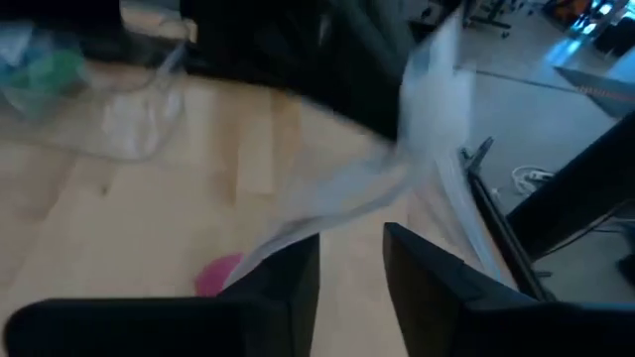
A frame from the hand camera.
At what distance from the camera does the surface at column 301, row 33 appear, in inches?
~3.9 inches.
camera to the surface at column 405, row 235 distance pls
(in inches)
~3.6 inches.
The surface at column 432, row 121 further away than the surface at column 286, row 163? (Y/N)
N.
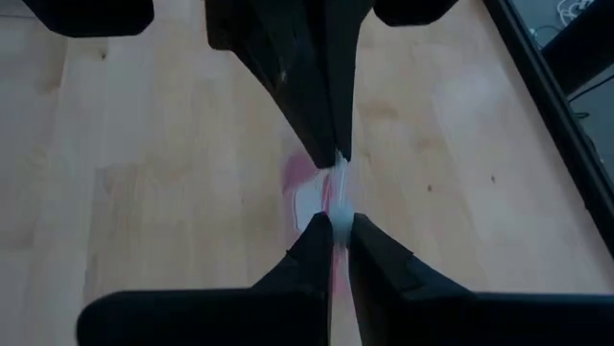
At what distance from the camera does the surface at column 550, row 80 appear, in inches?
~13.8 inches.
camera to the surface at column 429, row 118 distance pls
(in inches)
~13.2 inches.
The surface at column 450, row 65 further away than the surface at column 232, row 143? (Y/N)
Y.
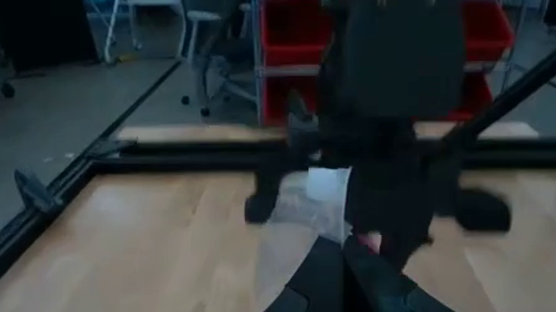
At what distance from the camera does the surface at column 412, row 22 appear, in inches?
~7.5 inches.
camera to the surface at column 485, row 71 distance pls
(in inches)
~73.5 inches.
The surface at column 159, row 160 further away than the surface at column 41, row 42? (Y/N)
N.
